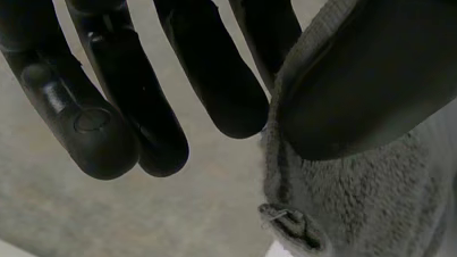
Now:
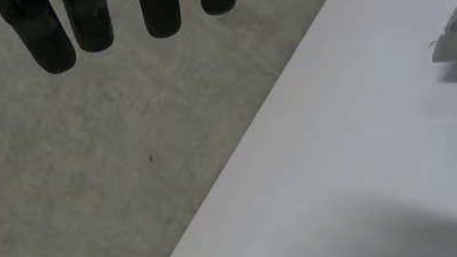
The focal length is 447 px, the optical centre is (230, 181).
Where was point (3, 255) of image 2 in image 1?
[153, 214]
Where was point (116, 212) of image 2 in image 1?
[242, 176]
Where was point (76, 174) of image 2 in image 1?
[209, 145]
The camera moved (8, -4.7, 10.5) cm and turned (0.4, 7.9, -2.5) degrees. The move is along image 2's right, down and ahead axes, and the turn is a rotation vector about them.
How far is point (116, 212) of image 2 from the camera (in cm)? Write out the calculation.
Same point in image 1: (242, 176)
Lens distortion: small
Corrected for the turn = (242, 176) rotated by (-0.4, -7.9, 2.5) degrees = (180, 178)
Shift in x = 180 - 116 = 64 px
Pixels from centre = 180 - 230 = -50 px
Depth = (focal length * move right - pixels from centre * move ahead) / shift = (447 * 8 - (-50) * 10.5) / 64 = (3576 - (-525)) / 64 = 4101 / 64 = 64.1 cm
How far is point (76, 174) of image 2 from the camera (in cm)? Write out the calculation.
Same point in image 1: (209, 145)
Lens distortion: small
Corrected for the turn = (209, 145) rotated by (-0.4, -7.9, 2.5) degrees = (148, 145)
Shift in x = 148 - 76 = 72 px
Pixels from centre = 148 - 230 = -82 px
Depth = (focal length * move right - pixels from centre * move ahead) / shift = (447 * 8 - (-82) * 10.5) / 72 = (3576 - (-861)) / 72 = 4437 / 72 = 61.6 cm
